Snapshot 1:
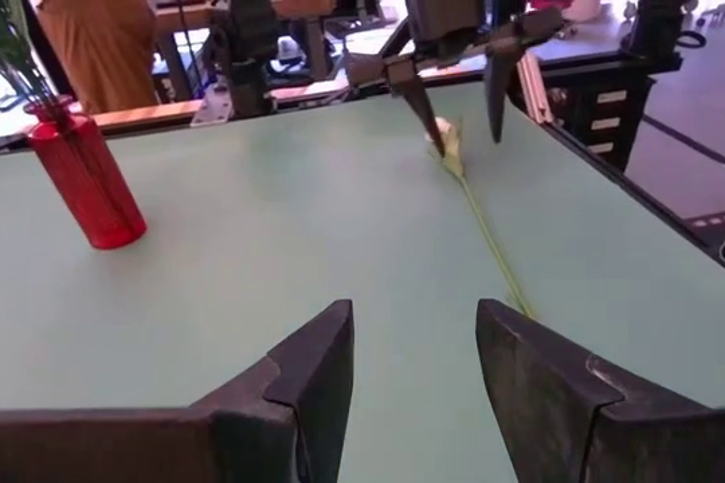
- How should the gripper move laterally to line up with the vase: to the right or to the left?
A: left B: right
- A
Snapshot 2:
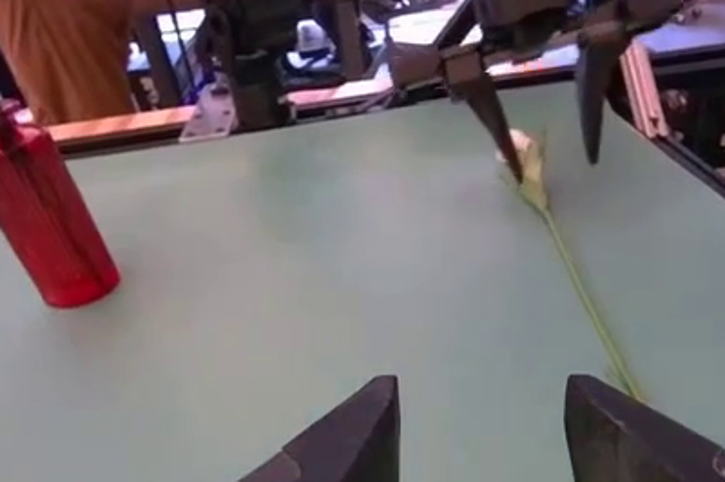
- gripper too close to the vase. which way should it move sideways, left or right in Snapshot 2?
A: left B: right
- B
